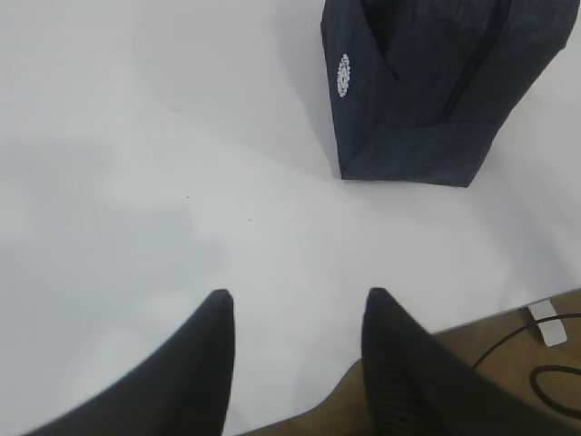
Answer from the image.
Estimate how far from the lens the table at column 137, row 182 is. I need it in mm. 387 mm
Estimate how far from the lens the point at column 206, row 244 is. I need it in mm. 365 mm
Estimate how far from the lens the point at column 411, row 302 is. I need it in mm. 359 mm
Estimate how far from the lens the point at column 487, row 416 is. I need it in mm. 65 mm
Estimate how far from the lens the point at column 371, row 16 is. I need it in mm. 319 mm
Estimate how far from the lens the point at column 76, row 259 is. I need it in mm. 351 mm
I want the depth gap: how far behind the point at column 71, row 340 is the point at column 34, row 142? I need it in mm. 74 mm
